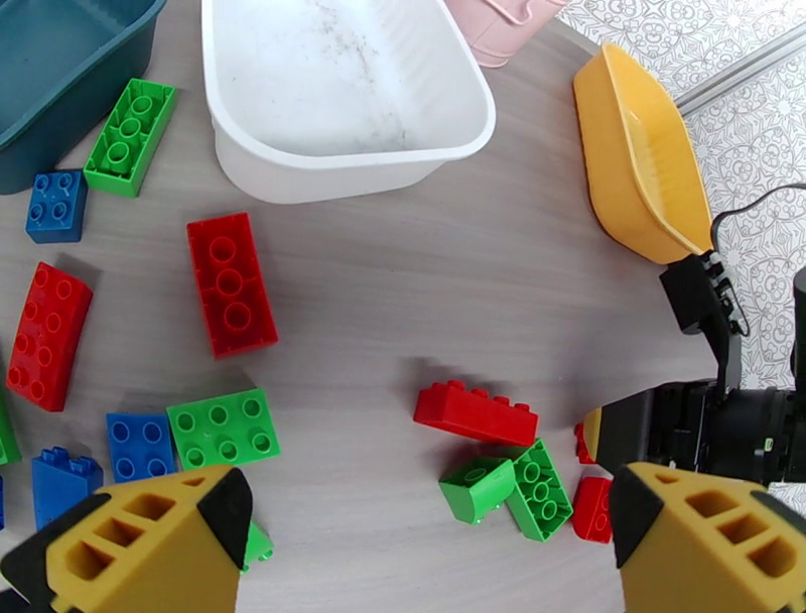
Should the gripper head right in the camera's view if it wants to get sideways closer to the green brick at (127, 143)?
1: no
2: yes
1
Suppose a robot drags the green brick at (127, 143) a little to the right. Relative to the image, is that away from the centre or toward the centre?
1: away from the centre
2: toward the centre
2
